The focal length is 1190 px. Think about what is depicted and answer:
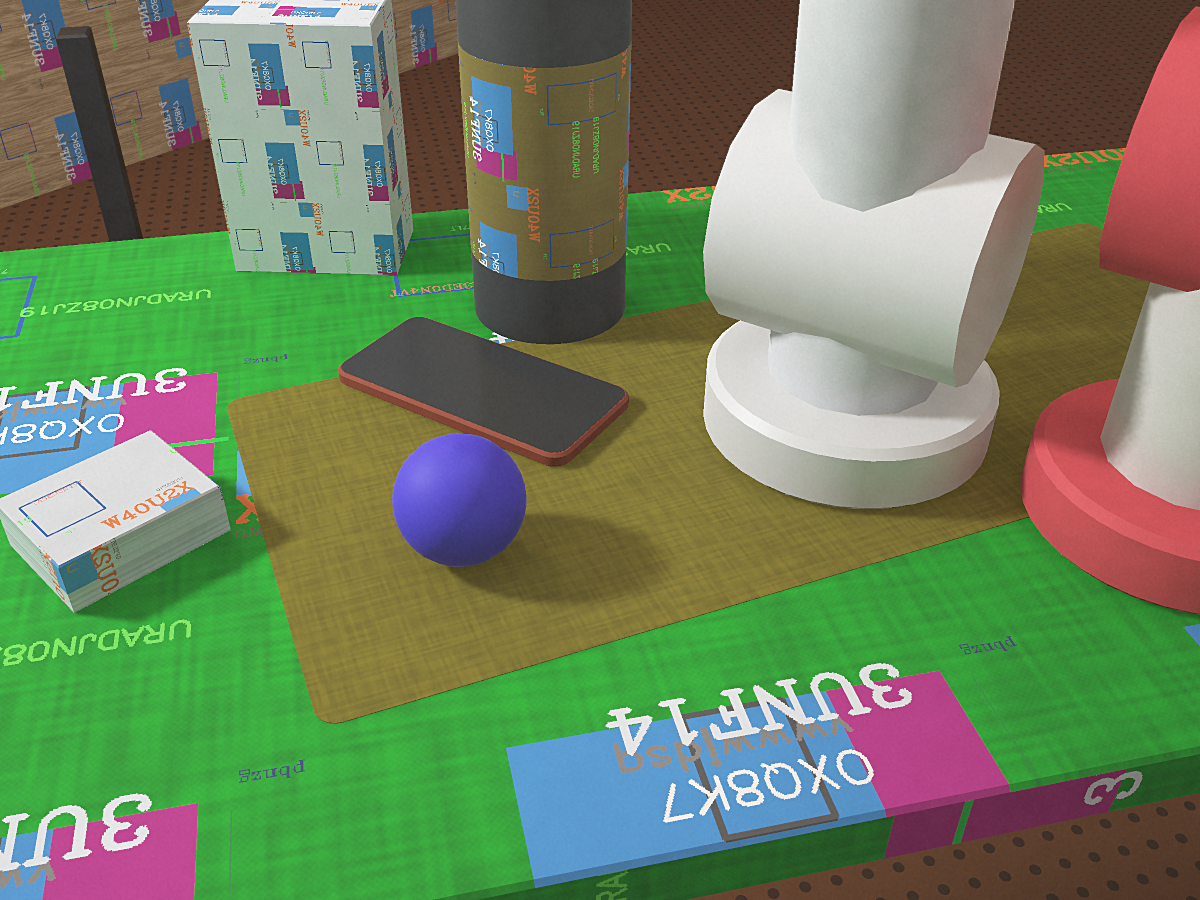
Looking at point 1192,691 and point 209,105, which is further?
point 209,105

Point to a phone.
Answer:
(486, 389)

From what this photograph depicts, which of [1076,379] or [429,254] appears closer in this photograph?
[1076,379]

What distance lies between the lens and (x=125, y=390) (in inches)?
24.49

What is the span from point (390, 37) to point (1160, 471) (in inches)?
18.56

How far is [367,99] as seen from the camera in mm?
657

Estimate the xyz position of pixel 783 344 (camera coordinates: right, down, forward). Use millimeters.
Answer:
(86, -49, 555)

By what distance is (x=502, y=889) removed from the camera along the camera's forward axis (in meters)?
0.39

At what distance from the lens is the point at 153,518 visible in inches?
19.66

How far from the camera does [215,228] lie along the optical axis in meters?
2.85

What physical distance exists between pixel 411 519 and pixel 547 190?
207mm

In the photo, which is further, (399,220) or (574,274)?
(399,220)

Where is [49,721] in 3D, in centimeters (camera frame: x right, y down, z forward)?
(-20.7, 10.2, 44.5)

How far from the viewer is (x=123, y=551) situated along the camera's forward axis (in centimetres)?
49.5

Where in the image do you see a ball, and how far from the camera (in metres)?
(459, 500), 0.478 metres

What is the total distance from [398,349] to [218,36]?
19.4 centimetres

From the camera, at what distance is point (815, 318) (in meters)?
0.52

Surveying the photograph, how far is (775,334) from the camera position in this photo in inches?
22.08

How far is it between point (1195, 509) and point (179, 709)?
41.7 centimetres
